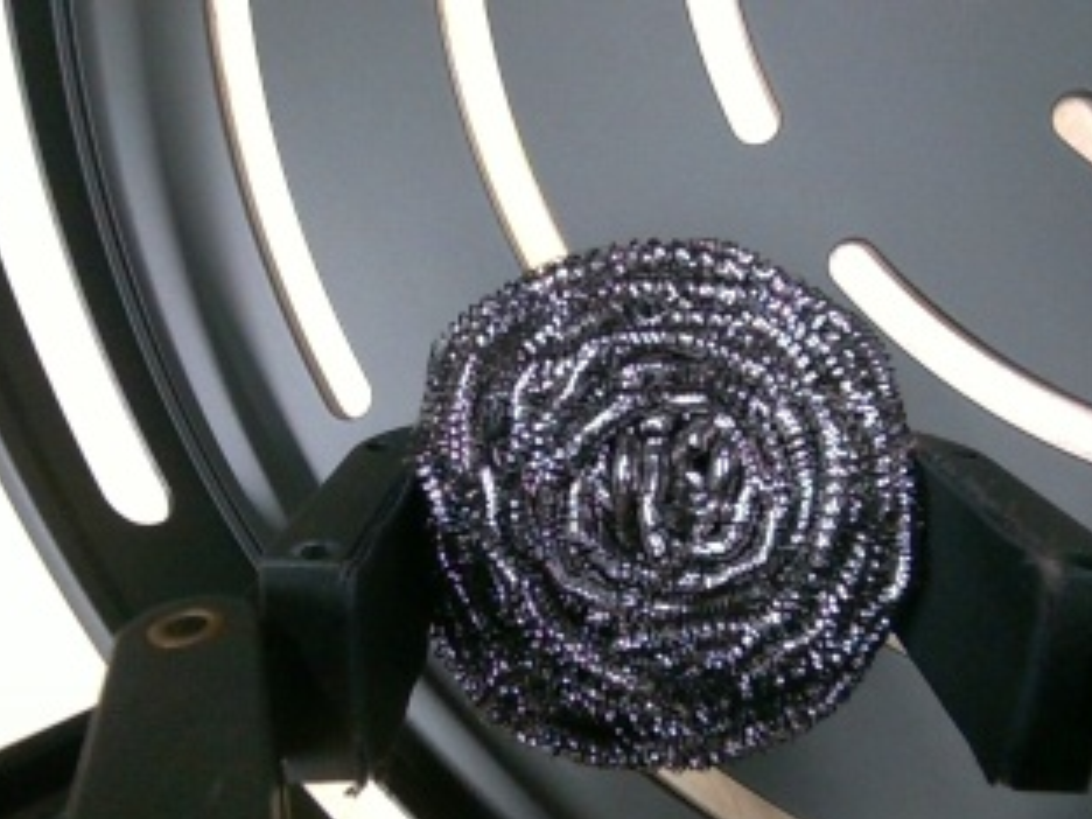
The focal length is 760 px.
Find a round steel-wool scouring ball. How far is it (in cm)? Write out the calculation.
Pixel: (663, 460)
Edges: (639, 242), (701, 764)
Size in the image = sqrt((701 - 639)^2 + (764 - 242)^2) = 526 px
Actual size: about 5.6 cm
Distance from the camera = focal length * actual size / size in the image = 760 * 5.6 / 526 = 8.1 cm
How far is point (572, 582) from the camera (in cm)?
7.9
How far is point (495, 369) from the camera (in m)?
0.080
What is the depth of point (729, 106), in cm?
12.5
